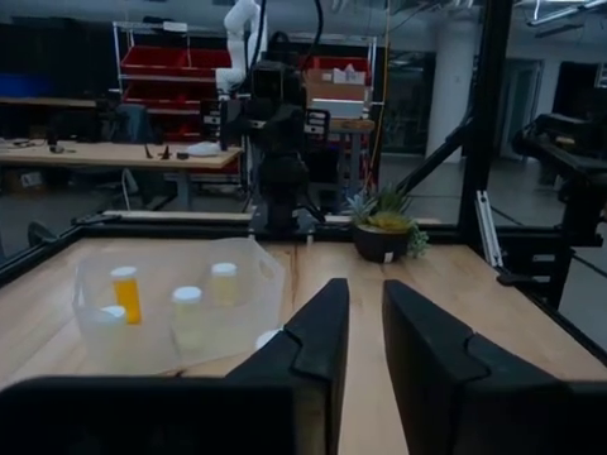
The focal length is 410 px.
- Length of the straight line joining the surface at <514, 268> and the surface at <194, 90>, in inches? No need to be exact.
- about 158 inches
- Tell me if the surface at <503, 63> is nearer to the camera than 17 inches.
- no
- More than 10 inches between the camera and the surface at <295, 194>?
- yes
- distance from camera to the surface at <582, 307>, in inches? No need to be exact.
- about 91 inches
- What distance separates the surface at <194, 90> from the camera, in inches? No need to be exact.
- about 165 inches
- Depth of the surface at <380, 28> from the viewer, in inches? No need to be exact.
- about 198 inches
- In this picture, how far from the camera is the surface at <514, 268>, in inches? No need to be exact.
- about 30 inches
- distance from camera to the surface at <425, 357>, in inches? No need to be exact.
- about 3 inches
